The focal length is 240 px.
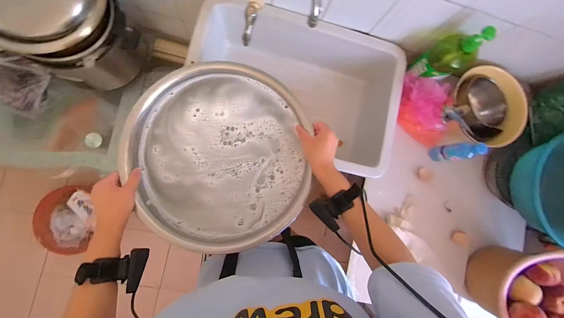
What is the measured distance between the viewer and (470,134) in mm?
663

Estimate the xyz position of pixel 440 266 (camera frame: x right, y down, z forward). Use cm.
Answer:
(48.2, 32.7, 72.3)

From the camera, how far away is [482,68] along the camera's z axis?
0.727 metres

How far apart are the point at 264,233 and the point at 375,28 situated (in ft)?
2.070

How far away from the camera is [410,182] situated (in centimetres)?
75.5

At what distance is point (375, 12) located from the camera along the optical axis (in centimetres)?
62.2

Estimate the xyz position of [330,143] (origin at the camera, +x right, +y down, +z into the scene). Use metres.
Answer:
(0.099, -0.032, 0.479)

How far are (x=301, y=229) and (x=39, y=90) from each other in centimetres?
93.2

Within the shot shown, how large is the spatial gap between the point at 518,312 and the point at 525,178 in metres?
0.351

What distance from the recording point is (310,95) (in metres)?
0.910

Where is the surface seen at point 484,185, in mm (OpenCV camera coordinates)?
(662, 88, 776)

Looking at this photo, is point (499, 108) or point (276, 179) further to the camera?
point (499, 108)

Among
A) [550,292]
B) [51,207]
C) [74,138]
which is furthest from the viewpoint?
[51,207]

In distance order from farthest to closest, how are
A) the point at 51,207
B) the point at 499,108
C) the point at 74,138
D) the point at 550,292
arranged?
the point at 51,207 → the point at 74,138 → the point at 499,108 → the point at 550,292

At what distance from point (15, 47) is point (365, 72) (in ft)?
2.945

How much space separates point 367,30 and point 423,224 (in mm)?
613

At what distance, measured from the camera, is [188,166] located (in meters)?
0.506

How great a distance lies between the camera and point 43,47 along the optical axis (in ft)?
1.762

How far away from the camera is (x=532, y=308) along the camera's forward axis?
583 millimetres

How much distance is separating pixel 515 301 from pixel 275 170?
69.2 centimetres

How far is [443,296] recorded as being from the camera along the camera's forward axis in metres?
0.297

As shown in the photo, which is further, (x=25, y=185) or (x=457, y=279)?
(x=25, y=185)

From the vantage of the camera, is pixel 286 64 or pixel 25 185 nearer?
pixel 286 64
